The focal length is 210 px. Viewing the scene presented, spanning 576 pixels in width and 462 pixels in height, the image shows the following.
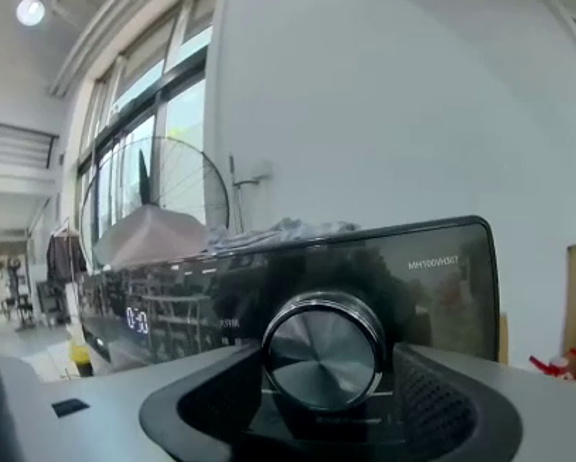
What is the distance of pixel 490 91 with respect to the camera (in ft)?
1.873

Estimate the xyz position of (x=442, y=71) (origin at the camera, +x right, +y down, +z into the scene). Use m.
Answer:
(0.633, -0.712, 0.658)

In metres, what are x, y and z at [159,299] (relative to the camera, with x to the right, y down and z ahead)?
(-0.108, 0.055, 0.165)

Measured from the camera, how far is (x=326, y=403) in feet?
0.316

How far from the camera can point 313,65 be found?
0.903 m

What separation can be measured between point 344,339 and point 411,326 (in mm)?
40

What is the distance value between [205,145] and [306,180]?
2.108 ft

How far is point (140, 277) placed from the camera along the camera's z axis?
0.587 feet

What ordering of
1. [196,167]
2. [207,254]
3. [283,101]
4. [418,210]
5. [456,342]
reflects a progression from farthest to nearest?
[196,167]
[283,101]
[418,210]
[207,254]
[456,342]

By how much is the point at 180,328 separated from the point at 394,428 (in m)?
0.163

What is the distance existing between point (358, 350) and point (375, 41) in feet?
4.061

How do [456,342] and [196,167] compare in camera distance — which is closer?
[456,342]

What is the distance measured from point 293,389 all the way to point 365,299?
0.214ft

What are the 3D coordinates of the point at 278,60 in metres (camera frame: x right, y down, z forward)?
(-0.085, -0.902, 0.985)

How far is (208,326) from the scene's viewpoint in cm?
14.1

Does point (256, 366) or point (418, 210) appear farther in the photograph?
point (418, 210)

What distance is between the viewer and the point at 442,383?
56 millimetres

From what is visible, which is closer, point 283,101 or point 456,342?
point 456,342

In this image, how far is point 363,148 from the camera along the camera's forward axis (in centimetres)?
80.9

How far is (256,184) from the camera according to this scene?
101.4 cm

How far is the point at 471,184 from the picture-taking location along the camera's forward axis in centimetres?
62.6

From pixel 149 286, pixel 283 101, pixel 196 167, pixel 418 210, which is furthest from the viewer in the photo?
pixel 196 167

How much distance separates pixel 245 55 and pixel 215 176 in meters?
0.774
